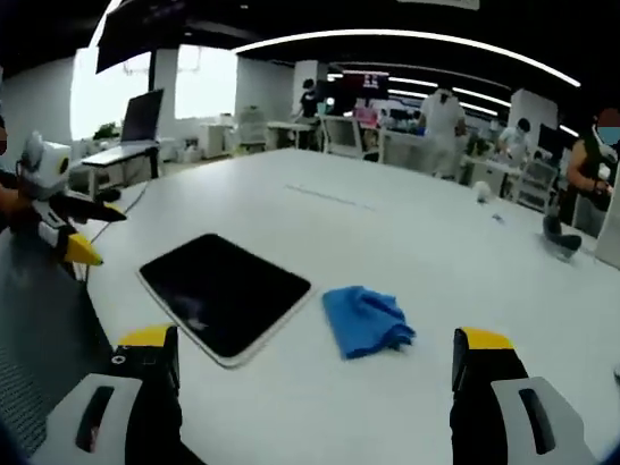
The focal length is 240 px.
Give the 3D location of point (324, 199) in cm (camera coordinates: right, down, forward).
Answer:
(3.8, -8.9, 63.2)

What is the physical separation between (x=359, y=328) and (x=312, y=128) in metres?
4.056

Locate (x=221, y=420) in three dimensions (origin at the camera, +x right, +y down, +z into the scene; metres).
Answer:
(-0.073, 0.161, 0.148)

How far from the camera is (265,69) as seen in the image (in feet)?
17.003

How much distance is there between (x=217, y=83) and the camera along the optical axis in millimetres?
4353

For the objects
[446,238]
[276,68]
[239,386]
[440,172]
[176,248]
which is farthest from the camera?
[276,68]

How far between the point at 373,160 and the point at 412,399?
2291 mm

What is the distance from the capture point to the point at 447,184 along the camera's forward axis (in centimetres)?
95.1

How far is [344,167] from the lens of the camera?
3.303 ft

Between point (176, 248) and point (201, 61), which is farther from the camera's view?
point (201, 61)

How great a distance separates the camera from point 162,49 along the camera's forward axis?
9.959 feet

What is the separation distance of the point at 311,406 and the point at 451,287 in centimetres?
27.6

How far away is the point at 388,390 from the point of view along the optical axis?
7.26 inches

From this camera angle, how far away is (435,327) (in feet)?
0.839

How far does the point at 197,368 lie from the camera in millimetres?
191

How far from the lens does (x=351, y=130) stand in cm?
204.6

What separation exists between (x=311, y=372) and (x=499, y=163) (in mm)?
3233

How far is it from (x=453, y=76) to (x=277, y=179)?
5764mm

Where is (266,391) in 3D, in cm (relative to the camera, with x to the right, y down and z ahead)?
(-3.9, 14.5, 18.1)

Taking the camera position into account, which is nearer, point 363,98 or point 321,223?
point 321,223

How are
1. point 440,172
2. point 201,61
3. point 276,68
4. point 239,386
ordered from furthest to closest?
1. point 276,68
2. point 201,61
3. point 440,172
4. point 239,386

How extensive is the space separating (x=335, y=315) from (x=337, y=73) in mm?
7205

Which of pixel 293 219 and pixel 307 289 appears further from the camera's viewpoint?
pixel 293 219
